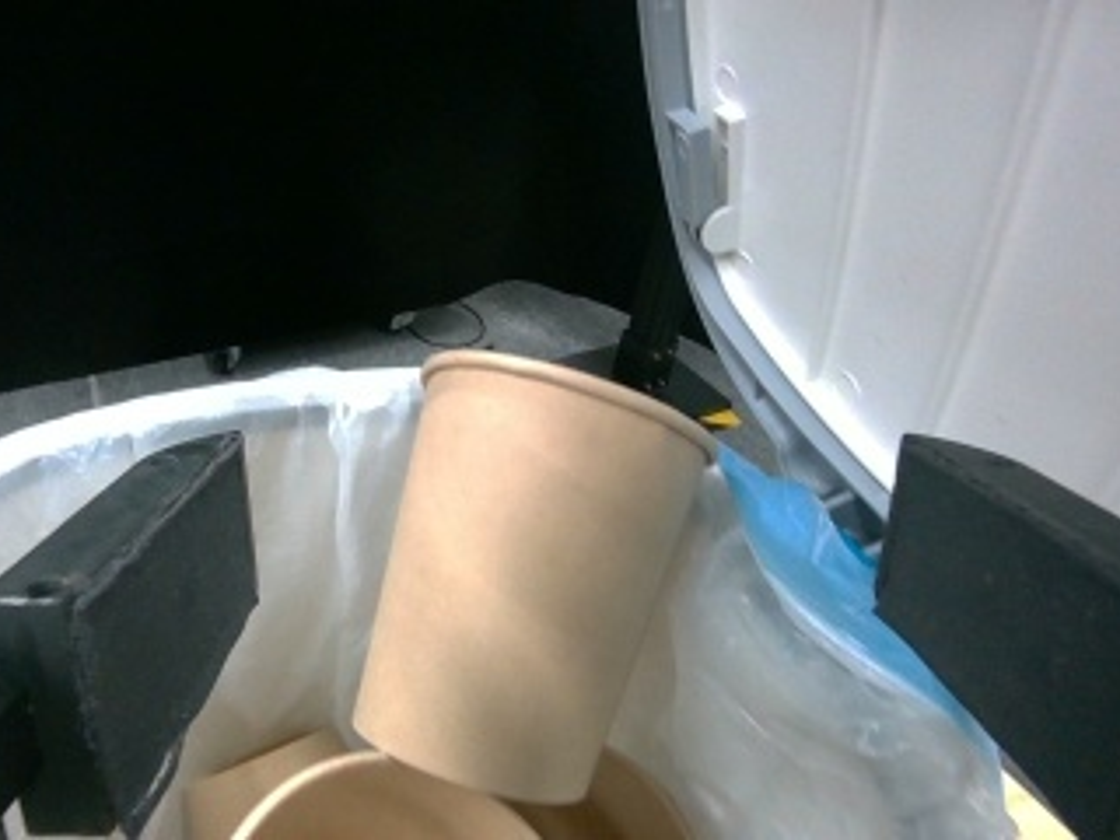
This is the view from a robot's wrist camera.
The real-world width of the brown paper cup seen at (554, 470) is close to six centimetres.
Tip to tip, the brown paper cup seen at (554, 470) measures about eight centimetres.
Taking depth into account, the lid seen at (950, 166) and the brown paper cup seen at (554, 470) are nine centimetres apart.
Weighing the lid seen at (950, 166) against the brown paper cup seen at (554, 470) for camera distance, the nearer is the lid.
